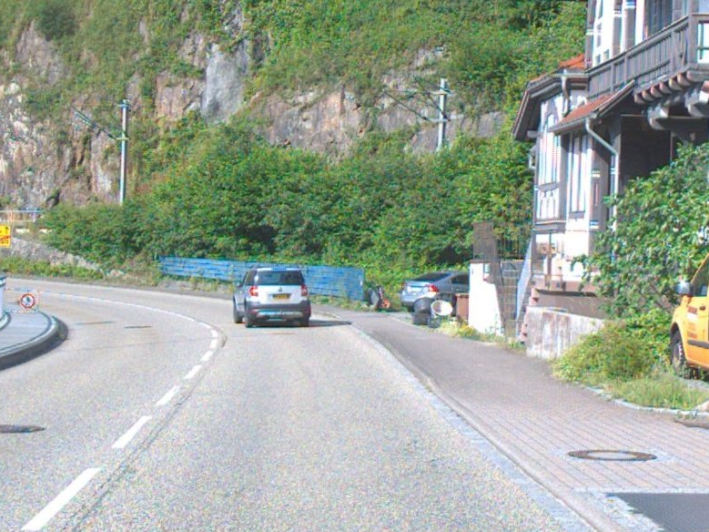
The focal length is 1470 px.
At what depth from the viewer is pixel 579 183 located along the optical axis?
3032 cm

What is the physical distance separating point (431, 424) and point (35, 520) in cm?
705

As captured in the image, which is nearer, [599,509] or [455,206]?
[599,509]

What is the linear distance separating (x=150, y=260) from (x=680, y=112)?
49.5 meters

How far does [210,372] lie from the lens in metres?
23.9

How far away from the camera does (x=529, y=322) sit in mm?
26982

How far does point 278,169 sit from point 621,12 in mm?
37598

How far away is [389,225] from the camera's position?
59886mm

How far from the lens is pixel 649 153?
29.4m

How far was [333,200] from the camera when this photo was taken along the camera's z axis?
206ft

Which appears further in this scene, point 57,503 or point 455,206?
point 455,206

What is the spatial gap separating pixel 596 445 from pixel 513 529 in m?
4.84

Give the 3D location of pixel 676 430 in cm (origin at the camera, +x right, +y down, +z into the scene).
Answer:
(333, 162, 1523)

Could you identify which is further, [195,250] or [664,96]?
[195,250]

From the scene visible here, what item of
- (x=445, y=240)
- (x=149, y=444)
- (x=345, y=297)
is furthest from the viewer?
(x=445, y=240)

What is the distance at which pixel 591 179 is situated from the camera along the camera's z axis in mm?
29423

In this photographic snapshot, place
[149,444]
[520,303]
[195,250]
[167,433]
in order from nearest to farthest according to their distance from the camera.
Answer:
1. [149,444]
2. [167,433]
3. [520,303]
4. [195,250]

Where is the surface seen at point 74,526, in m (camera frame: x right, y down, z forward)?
(-1.80, 1.59, 9.43)

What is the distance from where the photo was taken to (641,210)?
23.3m

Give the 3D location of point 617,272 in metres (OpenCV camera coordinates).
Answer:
(4.38, 0.11, 24.51)

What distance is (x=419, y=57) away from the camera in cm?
7870

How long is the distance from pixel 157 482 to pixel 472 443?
3967 mm

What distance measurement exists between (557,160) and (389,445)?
1864 centimetres
